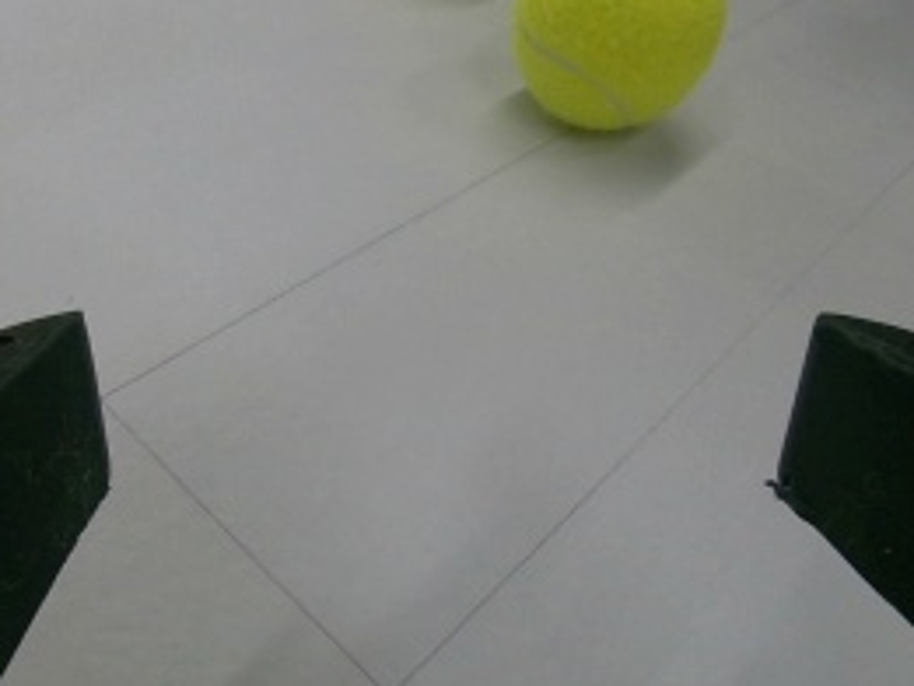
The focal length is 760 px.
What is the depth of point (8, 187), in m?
0.209
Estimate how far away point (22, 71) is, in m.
0.249
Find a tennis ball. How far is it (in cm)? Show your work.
Position in the image: (614, 50)
Opposite edges: (520, 61), (709, 61)
Size in the image = 709 - 520 = 189 px
Physical size: about 5.8 cm
Distance = focal length * physical size / size in the image = 760 * 5.8 / 189 = 23.3 cm
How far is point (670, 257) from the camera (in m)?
0.220
